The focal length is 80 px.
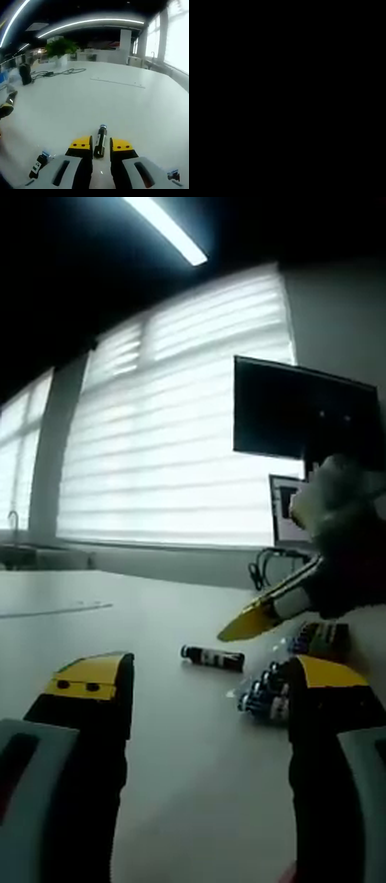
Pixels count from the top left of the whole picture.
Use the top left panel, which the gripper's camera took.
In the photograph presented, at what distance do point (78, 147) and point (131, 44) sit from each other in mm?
5931

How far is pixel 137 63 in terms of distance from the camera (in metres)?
2.355

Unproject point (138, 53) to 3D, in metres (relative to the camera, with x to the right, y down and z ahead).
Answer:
(2.649, -2.592, 4.177)

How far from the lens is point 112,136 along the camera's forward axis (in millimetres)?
159

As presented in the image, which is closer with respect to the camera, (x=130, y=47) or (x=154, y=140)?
(x=154, y=140)

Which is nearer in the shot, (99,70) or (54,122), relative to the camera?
(54,122)

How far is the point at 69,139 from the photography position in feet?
0.504

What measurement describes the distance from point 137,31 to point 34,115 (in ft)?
19.754

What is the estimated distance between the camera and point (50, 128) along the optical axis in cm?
17.3

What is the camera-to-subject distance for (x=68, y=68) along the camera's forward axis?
686mm

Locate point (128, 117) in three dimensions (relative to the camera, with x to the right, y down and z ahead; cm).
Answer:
(9.1, 6.2, 20.6)

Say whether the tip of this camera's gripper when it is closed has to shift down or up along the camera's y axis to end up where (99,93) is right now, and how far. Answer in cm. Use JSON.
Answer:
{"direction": "up", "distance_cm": 6.2}

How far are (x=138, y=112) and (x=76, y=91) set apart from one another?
9.43 inches

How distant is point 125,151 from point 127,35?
18.784 feet

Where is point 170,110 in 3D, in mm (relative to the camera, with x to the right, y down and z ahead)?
(279, 59, 208)

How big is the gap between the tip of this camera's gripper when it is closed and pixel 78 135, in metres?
0.078

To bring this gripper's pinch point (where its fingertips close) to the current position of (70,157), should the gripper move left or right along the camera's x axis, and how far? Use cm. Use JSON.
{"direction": "left", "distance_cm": 4.7}

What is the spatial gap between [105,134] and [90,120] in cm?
5.9

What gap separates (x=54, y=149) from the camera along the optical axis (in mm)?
127

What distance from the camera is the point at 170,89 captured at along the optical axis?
0.372m

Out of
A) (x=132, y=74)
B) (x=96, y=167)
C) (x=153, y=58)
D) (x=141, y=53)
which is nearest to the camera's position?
(x=96, y=167)

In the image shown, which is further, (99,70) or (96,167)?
(99,70)

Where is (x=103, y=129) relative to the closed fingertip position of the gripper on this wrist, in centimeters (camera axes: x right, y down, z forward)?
(-0.8, 1.1, 3.3)

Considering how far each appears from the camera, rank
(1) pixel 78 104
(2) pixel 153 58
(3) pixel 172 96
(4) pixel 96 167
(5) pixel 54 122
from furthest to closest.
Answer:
(2) pixel 153 58
(3) pixel 172 96
(1) pixel 78 104
(5) pixel 54 122
(4) pixel 96 167

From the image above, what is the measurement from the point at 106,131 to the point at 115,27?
563.1 cm

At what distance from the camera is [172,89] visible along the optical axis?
0.369 meters

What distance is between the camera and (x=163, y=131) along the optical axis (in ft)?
0.472
